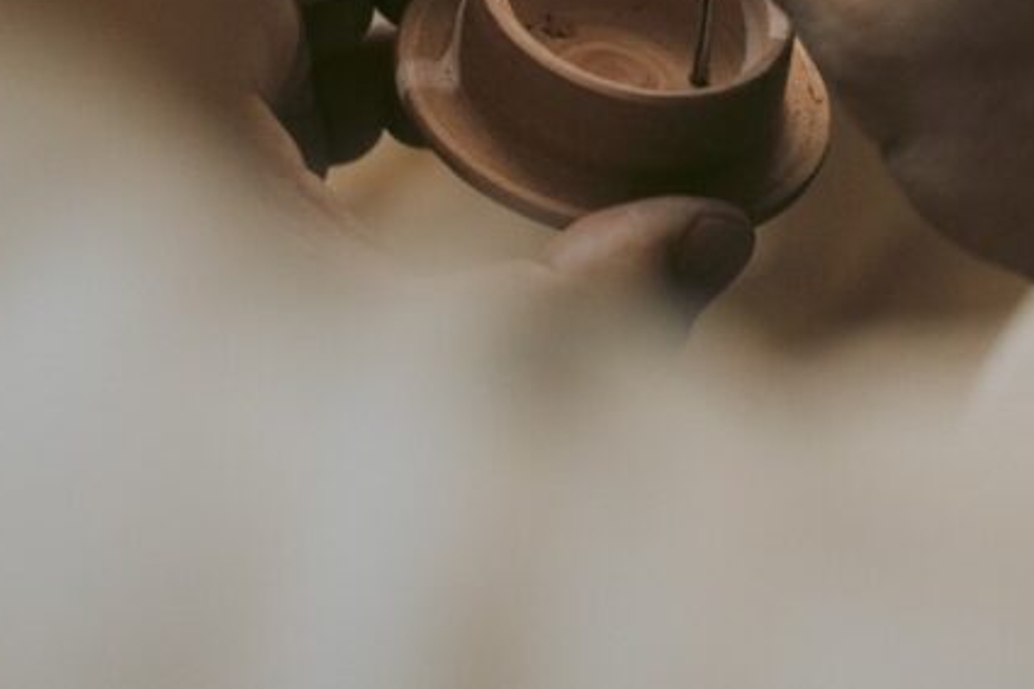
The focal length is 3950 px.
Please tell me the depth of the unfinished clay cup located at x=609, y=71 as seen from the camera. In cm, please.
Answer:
63.7 centimetres
